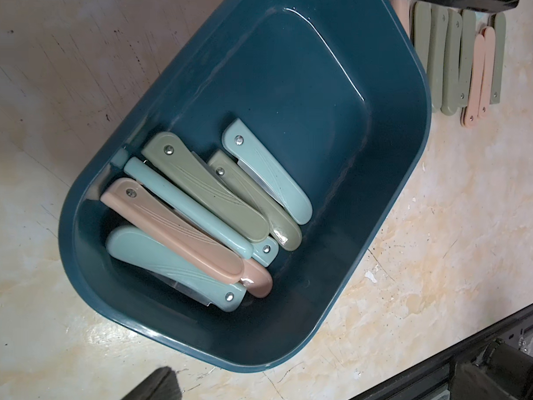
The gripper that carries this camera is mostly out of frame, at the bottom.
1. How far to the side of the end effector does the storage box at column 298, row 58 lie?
left by 1.0 cm
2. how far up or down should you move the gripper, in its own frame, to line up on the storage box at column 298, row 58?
up by 9.1 cm
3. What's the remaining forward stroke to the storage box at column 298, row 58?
about 20.2 cm
